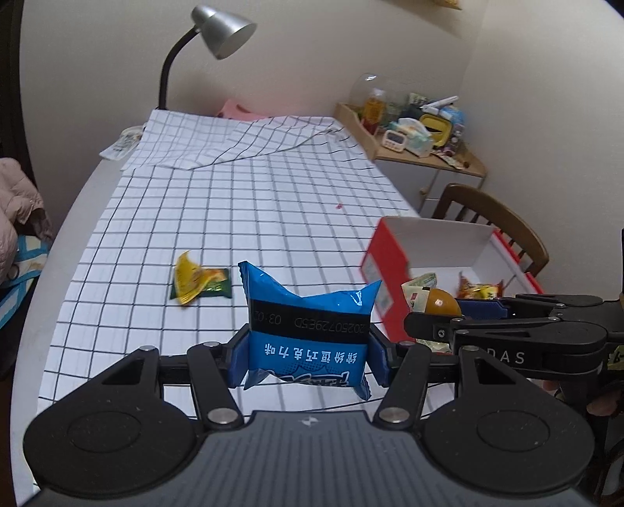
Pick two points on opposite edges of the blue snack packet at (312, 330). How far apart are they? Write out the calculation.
Physical span ≈ 5.3 cm
Opposite edges: (249, 325), (368, 336)
Apparent span = sqrt((368 - 249)^2 + (336 - 325)^2) = 120 px
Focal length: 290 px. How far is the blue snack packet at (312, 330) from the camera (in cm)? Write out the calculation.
Distance from the camera = focal length * physical span / apparent span = 290 * 5.3 / 120 = 12.8 cm
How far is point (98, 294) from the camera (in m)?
0.335
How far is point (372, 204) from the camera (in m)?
0.658
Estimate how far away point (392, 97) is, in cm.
103.7
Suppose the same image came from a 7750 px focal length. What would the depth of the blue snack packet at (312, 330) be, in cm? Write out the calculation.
Distance from the camera = focal length * physical span / apparent span = 7750 * 5.3 / 120 = 342.3 cm
